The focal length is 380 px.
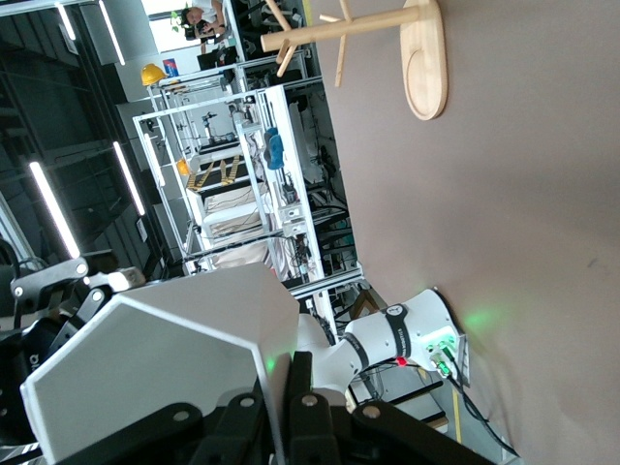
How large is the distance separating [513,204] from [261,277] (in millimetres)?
535

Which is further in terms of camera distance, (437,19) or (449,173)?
(449,173)

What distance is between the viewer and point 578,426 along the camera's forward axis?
577 millimetres

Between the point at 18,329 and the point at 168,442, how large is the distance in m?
0.20

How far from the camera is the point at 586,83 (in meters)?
0.41

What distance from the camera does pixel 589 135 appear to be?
427mm

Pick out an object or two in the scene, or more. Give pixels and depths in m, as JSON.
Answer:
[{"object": "rack", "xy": [423, 58], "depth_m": 0.679}]

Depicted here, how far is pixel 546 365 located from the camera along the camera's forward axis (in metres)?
0.61

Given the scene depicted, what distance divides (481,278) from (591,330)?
0.23 metres

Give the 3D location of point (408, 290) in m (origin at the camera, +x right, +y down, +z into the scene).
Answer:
(0.291, 0.171, 1.140)

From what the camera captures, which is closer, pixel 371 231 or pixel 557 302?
pixel 557 302

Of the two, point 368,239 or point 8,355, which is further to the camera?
point 368,239

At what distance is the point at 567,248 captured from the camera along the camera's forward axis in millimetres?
503

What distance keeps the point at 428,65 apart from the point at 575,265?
41.5 cm

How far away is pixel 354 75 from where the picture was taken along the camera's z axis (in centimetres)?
108.0

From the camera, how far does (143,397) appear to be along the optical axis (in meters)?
0.15

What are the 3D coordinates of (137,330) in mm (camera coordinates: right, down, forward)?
(-71, 39, 151)

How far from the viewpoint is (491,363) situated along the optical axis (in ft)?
2.56
